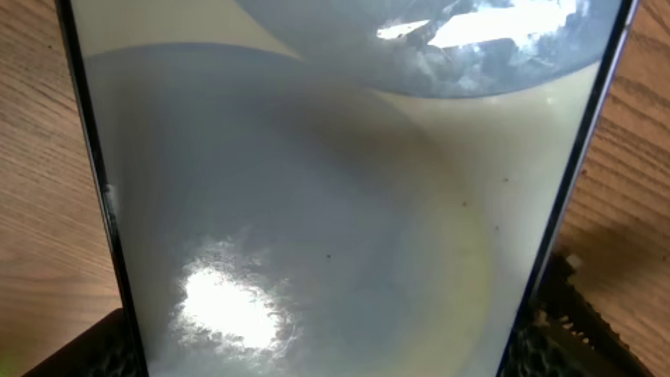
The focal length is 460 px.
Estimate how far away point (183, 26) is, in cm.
6.0
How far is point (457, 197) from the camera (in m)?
0.073
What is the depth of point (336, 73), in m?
0.063
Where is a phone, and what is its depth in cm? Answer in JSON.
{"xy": [332, 186], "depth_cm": 7.3}
